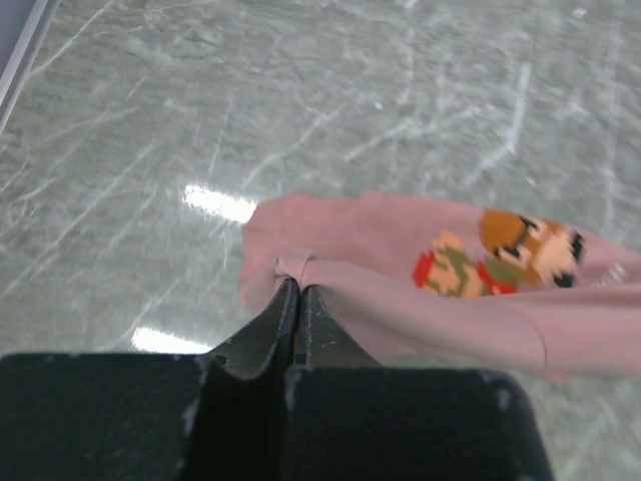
| the surface at column 592, row 48 range from camera (centimetres) | 42 |
| range to the surface at column 603, row 103 (centimetres) | 42 |
| the surface at column 144, row 96 depth (from camera) (centimetres) | 37 |
| the surface at column 341, row 121 observed depth (centimetres) | 39 |
| the surface at column 603, row 103 to the surface at column 144, row 96 dist (centimetres) | 48 |
| the surface at column 289, row 154 depth from viewpoint (centimetres) | 38 |
| camera range to the surface at column 355, row 55 (centimetres) | 40 |
